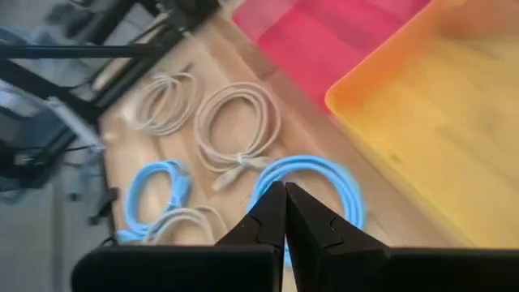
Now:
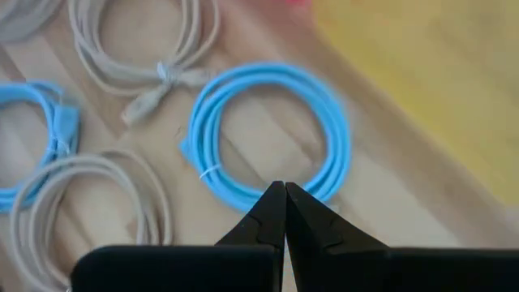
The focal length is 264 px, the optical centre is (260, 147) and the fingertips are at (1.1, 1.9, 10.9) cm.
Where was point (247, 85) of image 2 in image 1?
[294, 169]
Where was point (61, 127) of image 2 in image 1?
[178, 189]
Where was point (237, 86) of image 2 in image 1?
[287, 169]
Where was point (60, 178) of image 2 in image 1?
[171, 221]
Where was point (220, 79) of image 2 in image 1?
[276, 163]
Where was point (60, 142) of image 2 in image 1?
[176, 198]
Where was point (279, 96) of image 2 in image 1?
[316, 179]
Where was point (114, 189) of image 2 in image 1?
[201, 234]
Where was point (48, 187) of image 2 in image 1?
[164, 227]
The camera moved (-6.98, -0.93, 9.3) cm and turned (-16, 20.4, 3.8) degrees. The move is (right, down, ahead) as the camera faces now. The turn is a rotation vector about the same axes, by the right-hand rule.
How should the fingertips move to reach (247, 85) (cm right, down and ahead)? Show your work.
In image 1: (294, 169)
Lens distortion: small
Without the rotation = (294, 169) rotated by (16, -20.4, -3.8) degrees = (197, 94)
Disparity in x = 197 - 247 = -50 px
Pixels from centre = 197 - 260 = -63 px
Depth = (focal length * move right - pixels from centre * move ahead) / disparity = (264 * (-6.98) - (-63) * 9.3) / (-50) = (-1842.72 - (-585.9)) / (-50) = -1256.82 / (-50) = 25.1 cm
Right of the camera = (x - centre x) * depth / focal length = (247 - 260) * 25.1 / 264 = -1.2 cm
Down from the camera = (y - centre y) * depth / focal length = (85 - 147) * 25.1 / 264 = -5.9 cm
Offset = (right, down, depth) - fingertips = (-1.2, -5.9, 25.1) - (1.1, 1.9, 10.9) = (-2.3, -7.8, 14.2) cm
Between the fingers? no
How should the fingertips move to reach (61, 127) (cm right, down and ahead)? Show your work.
In image 1: (178, 189)
Lens distortion: small
Without the rotation = (178, 189) rotated by (16, -20.4, -3.8) degrees = (59, 125)
Disparity in x = 59 - 61 = -2 px, too small to triangulate
Depth ~ 26.1 cm
Right of the camera ~ -19.9 cm
Down from the camera ~ -2.0 cm
Offset = (right, down, depth) - fingertips = (-19.9, -2.0, 26.1) - (1.1, 1.9, 10.9) = (-21.0, -3.9, 15.2) cm
Between the fingers? no
